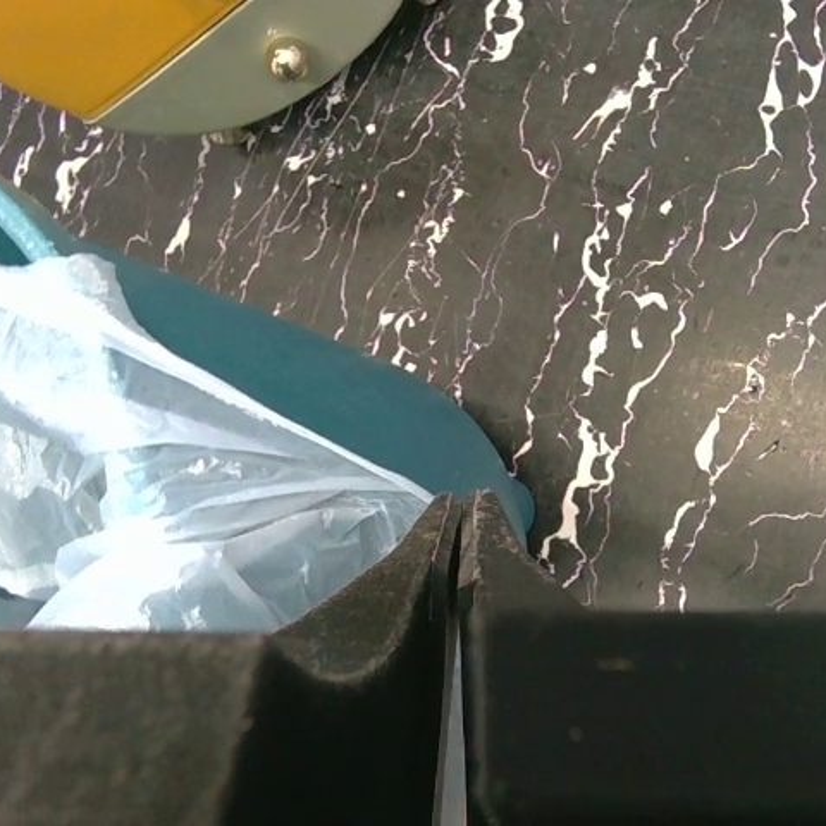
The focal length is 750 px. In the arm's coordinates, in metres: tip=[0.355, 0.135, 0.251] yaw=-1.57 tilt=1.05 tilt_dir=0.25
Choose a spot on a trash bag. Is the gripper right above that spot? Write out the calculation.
Trash bag: pixel (140, 523)
Going straight down, the gripper lands at: (667, 508)
Gap right in the image: about -0.054 m
Gap up in the image: about -0.003 m
Image right, in the arm's axes = (cos(yaw), sin(yaw)) = (cos(-1.57), sin(-1.57)) = (0.001, -1.000)
Image up, in the arm's axes = (-sin(yaw), cos(yaw)) = (1.000, 0.001)
Move = gap right * image right + gap up * image up = -0.054 * (0.001, -1.000) + (-0.003) * (1.000, 0.001) = (-0.003, 0.054) m
Target = tip + move = (0.355, 0.135) + (-0.003, 0.054) = (0.352, 0.189) m
Length of the move = sqrt((-0.003)^2 + 0.054^2) = 0.054 m
Lined up (within 0.02 m)? 0.054 >= 0.02, so no
